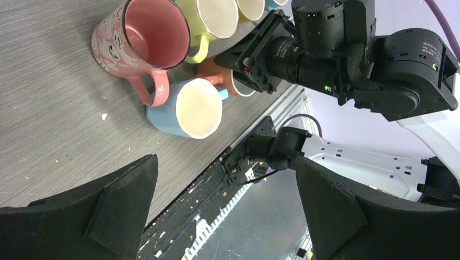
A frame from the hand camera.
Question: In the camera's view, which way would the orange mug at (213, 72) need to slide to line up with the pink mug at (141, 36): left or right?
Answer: left

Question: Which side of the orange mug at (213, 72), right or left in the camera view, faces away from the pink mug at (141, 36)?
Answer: right

